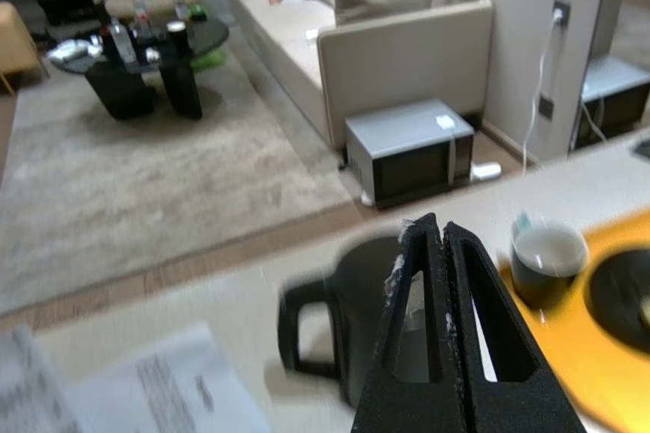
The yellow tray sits 56.7 centimeters from the camera.
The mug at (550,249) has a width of 8.8 centimeters.
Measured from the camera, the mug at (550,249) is 64.7 centimeters away.
